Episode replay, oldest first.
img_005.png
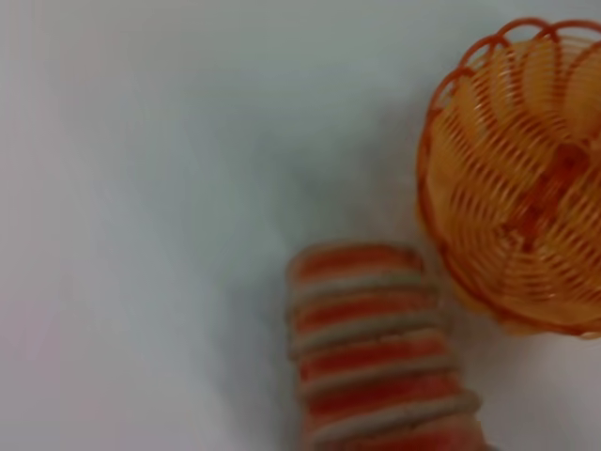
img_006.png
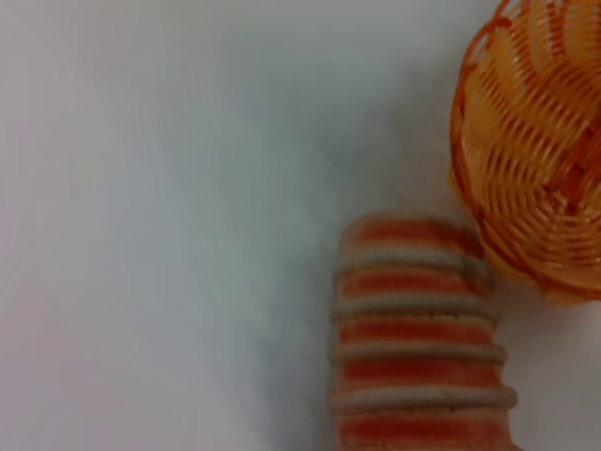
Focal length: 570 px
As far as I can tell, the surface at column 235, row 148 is 25.9 cm from the camera.
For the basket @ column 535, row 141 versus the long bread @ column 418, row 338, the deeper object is the basket.
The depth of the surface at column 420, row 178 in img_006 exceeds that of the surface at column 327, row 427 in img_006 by 5.0 cm.
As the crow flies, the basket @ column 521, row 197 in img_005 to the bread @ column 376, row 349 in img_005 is 11.8 cm.
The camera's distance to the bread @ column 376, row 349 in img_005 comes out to 20.0 cm.
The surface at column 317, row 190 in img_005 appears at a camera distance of 27.3 cm.
